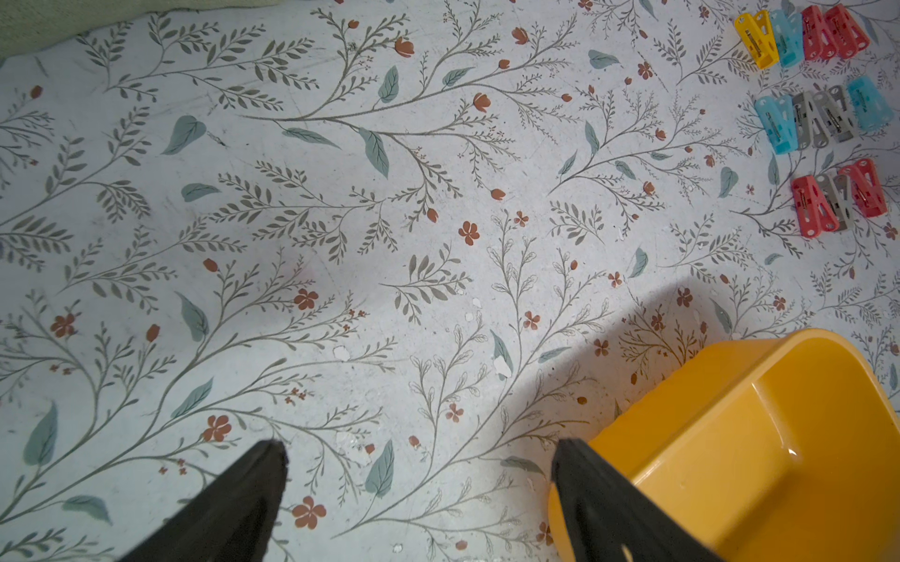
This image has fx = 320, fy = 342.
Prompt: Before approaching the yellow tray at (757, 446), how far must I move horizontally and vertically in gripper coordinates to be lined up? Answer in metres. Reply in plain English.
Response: It's 0.280 m right and 0.156 m down in the gripper's frame.

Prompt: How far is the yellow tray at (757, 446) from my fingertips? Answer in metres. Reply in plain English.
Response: 0.342 m from the fingertips.

